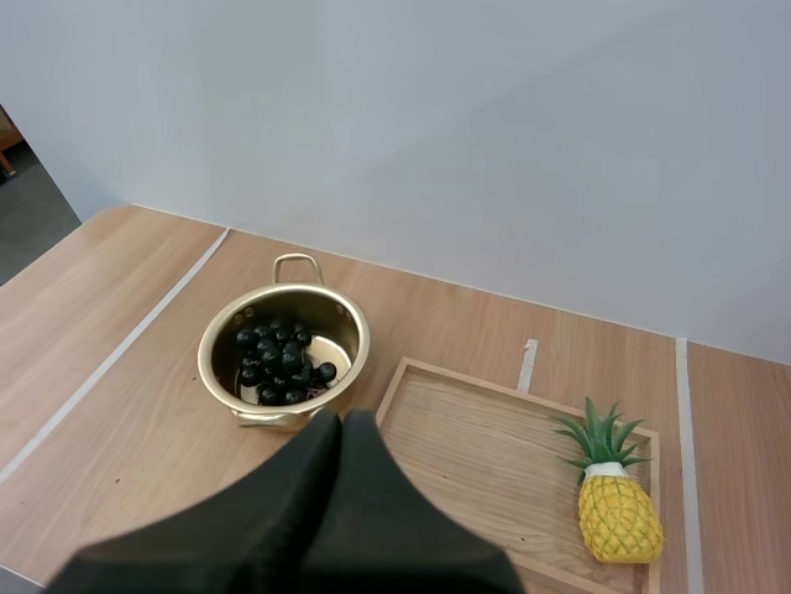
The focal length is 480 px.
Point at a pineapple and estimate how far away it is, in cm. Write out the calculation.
Pixel: (619, 522)
Opposite edges: (595, 408), (625, 562)
Size in the image = √((625 − 595)² + (562 − 408)²) = 157 px
Actual size ≈ 12.5 cm
Depth = focal length × actual size ÷ size in the image = 480 × 12.5 ÷ 157 = 38.2 cm
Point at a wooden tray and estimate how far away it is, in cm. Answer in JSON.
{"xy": [476, 444], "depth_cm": 46.1}
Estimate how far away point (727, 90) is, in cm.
36.7
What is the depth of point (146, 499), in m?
0.431
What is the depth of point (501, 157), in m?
0.472
